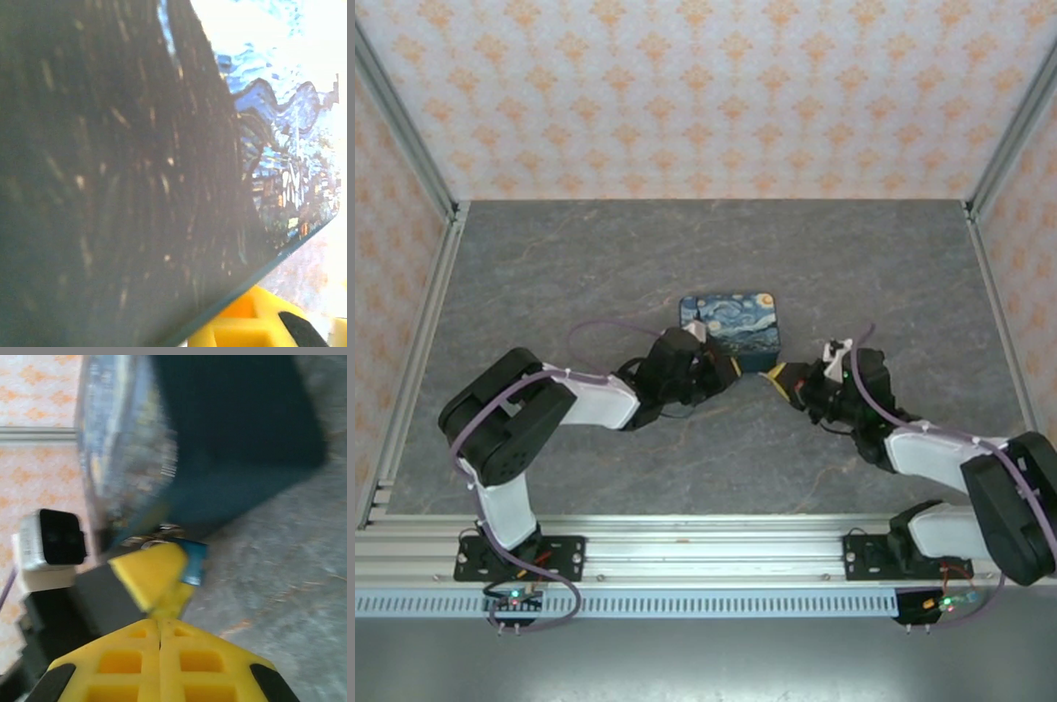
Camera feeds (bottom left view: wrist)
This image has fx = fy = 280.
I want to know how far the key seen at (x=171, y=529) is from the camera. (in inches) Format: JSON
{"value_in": 6.4}

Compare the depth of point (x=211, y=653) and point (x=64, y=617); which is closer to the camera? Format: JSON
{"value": "point (x=211, y=653)"}

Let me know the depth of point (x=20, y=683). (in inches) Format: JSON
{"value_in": 7.3}

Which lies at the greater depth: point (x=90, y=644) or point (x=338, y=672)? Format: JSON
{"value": "point (x=338, y=672)"}

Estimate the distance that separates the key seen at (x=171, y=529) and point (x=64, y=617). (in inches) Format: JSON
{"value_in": 3.3}

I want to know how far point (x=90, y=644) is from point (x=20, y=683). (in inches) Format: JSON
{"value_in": 6.2}

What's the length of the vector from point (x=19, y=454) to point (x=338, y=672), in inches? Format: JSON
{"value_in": 33.9}

